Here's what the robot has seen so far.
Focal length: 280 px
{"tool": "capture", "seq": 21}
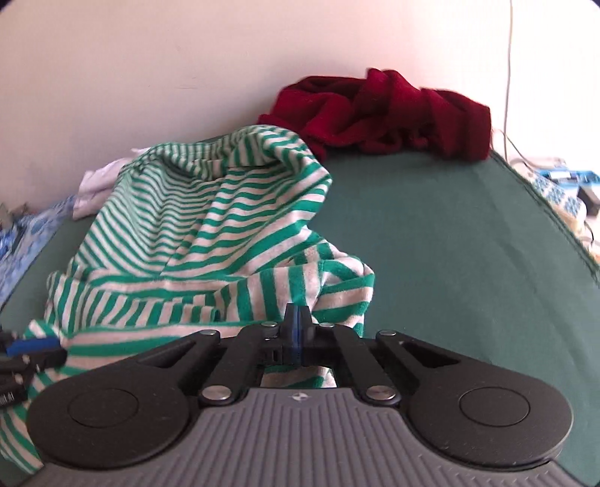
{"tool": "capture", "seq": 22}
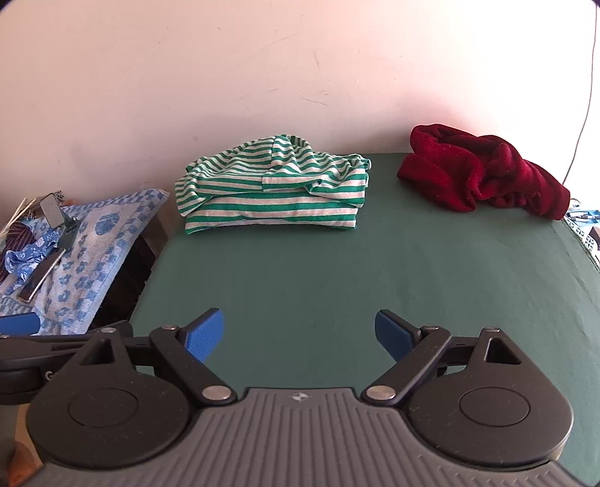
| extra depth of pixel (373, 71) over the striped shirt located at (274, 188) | 0.08 metres |
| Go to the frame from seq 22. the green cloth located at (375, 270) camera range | 0.34 metres |
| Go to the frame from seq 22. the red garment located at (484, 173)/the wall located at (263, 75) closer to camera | the red garment |
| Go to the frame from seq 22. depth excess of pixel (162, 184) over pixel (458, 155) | 0.21 metres |
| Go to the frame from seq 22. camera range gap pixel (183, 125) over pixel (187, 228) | 0.13 metres |
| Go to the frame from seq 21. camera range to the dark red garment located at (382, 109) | 0.32 metres |
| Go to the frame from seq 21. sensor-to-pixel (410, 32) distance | 0.40 metres |
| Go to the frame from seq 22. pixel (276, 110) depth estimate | 0.54 metres |
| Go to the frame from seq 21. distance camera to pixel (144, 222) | 0.31 metres |
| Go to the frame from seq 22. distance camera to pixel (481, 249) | 0.34 metres |
